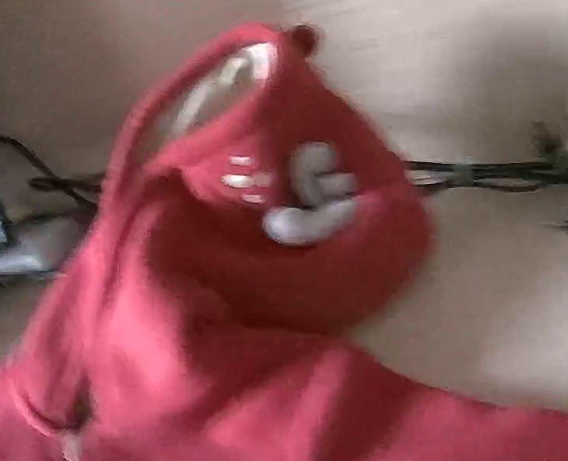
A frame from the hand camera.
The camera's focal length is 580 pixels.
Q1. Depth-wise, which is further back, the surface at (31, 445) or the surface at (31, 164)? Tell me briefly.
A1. the surface at (31, 164)

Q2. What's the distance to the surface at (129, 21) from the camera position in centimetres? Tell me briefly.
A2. Depth: 41.0 centimeters.

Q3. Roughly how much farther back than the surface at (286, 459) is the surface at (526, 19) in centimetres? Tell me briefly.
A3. 11.3 centimeters behind.

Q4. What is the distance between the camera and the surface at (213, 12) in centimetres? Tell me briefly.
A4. Looks like 39.6 centimeters.

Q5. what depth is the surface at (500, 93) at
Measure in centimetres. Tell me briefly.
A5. Estimated at 38.6 centimeters.

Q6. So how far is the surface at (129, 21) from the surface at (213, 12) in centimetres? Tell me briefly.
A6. Close to 6.6 centimeters.

